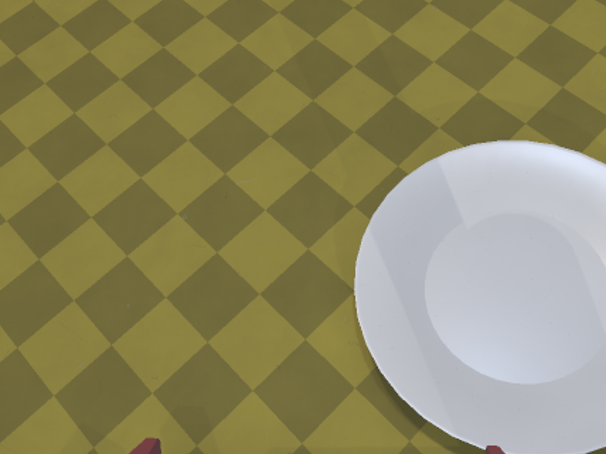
Q1. Roughly how far is the plate at pixel [527, 299] from point [598, 364] in the actual scene (centimetres)? Round it. Say it as you would aloud.
A1. six centimetres

Q2. Roughly how far is point [550, 198] from point [518, 177] in the actual scene (centimetres)? Round it. Say it as you would aloud.
A2. three centimetres

Q3. Roughly how far is point [487, 335] from point [336, 167] in the actual scene (centimetres)? Round it. Say it as you would aloud.
A3. eighteen centimetres

